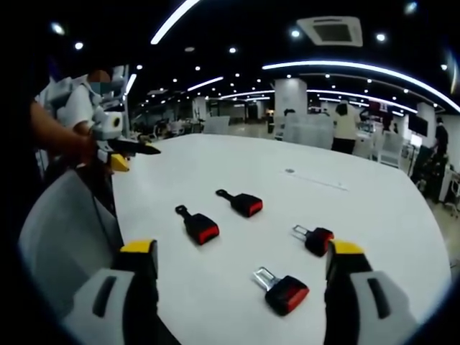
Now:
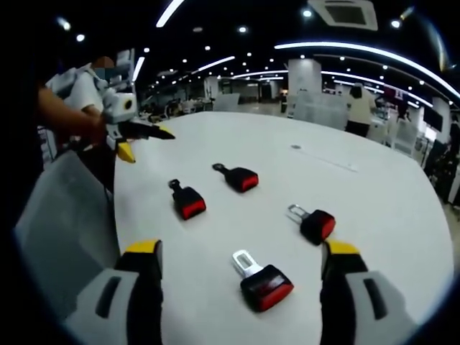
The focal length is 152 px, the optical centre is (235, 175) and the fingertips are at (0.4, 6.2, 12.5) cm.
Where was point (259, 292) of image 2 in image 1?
[284, 297]
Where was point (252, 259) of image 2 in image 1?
[271, 274]
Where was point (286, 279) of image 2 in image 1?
[303, 285]
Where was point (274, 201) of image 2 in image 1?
[279, 223]
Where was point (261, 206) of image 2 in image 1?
[268, 228]
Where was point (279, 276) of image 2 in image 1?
[297, 283]
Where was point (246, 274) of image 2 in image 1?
[268, 287]
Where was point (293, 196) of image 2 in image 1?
[294, 217]
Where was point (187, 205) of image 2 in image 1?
[202, 231]
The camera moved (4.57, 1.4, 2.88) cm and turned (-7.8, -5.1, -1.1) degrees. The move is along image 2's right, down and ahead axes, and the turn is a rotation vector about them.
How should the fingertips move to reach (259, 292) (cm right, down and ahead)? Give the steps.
Match in image 1: (284, 297)
Lens distortion: too large to triangulate
Depth by eye ≈ 12.3 cm
Right of the camera ≈ 2.5 cm
Down from the camera ≈ 12.2 cm
Offset = (right, down, depth) - fingertips = (2.5, 12.2, 12.3) - (0.4, 6.2, 12.5) = (2.1, 6.0, -0.2) cm
Would the fingertips close on that exact spot? no
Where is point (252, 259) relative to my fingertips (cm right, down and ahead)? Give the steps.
Match in image 1: (271, 274)
Lens distortion: too large to triangulate
Depth by eye ≈ 17.9 cm
Right of the camera ≈ 2.3 cm
Down from the camera ≈ 11.2 cm
Offset = (right, down, depth) - fingertips = (2.3, 11.2, 17.9) - (0.4, 6.2, 12.5) = (1.9, 5.0, 5.4) cm
Would the fingertips close on that exact spot? no
